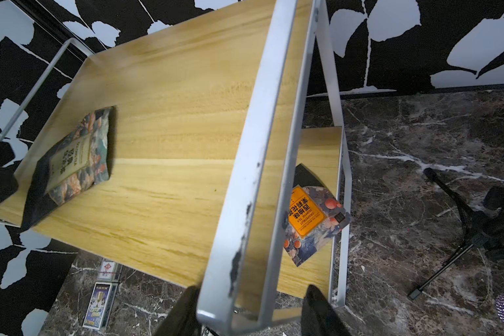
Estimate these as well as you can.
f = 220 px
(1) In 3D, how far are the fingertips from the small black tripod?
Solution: 306mm
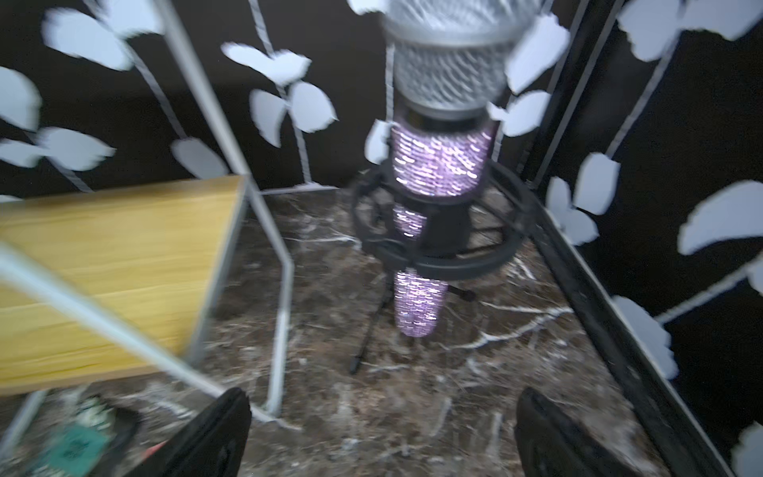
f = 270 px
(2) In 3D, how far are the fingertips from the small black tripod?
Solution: 309mm
